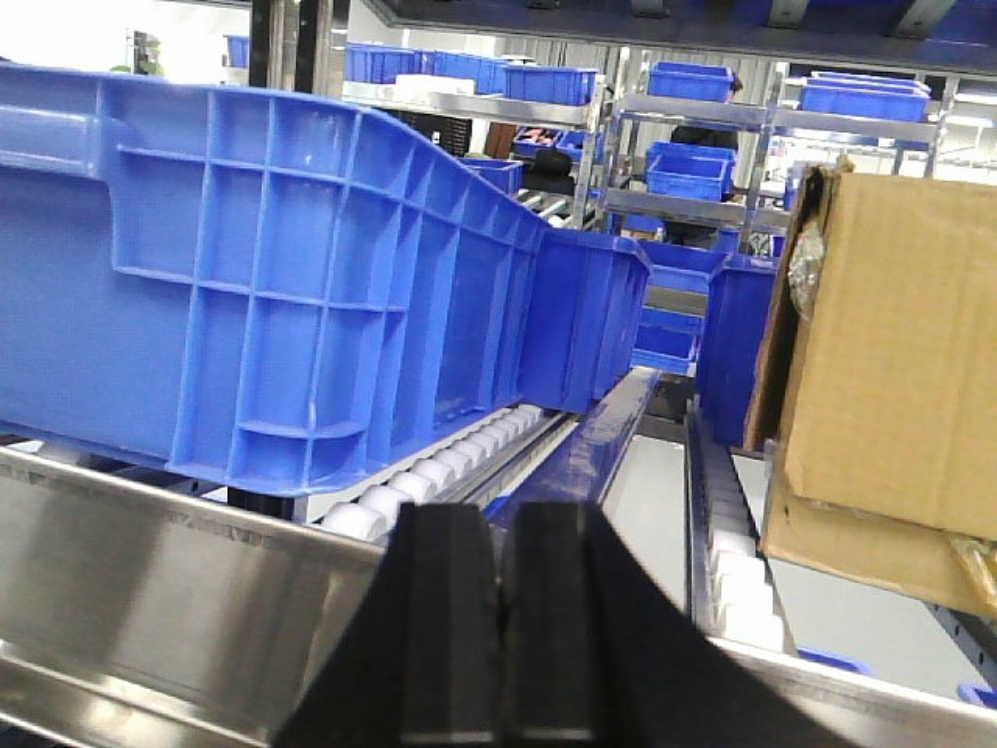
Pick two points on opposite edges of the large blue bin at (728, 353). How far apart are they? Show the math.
Physical size ≈ 16.6 cm
Edge pixels: (713, 432), (747, 256)
Apparent size = √((747 - 713)² + (432 - 256)²) = 179 px
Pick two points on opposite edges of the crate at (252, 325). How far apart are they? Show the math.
Physical size ≈ 16.6 cm
Edge pixels: (235, 485), (278, 92)
Apparent size = √((278 - 235)² + (485 - 92)²) = 395 px
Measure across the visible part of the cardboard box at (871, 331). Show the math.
Physical size ≈ 20.0 cm
Edge pixels: (871, 175), (871, 583)
Apparent size = 583 - 175 = 408 px
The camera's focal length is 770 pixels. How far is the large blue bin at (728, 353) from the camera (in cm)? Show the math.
Depth = focal length × physical size / apparent size = 770 × 16.6 / 179 = 71.4 cm
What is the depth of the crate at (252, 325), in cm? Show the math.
Depth = focal length × physical size / apparent size = 770 × 16.6 / 395 = 32.4 cm
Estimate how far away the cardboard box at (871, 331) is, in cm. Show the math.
Depth = focal length × physical size / apparent size = 770 × 20.0 / 408 = 37.7 cm
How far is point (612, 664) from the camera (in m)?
0.076
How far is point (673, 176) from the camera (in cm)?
271.4
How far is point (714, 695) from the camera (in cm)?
7.0
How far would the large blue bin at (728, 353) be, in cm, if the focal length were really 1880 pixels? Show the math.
Depth = focal length × physical size / apparent size = 1880 × 16.6 / 179 = 174.3 cm
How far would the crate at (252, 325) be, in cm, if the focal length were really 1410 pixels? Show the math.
Depth = focal length × physical size / apparent size = 1410 × 16.6 / 395 = 59.3 cm
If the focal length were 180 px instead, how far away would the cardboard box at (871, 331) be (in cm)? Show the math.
Depth = focal length × physical size / apparent size = 180 × 20.0 / 408 = 8.8 cm
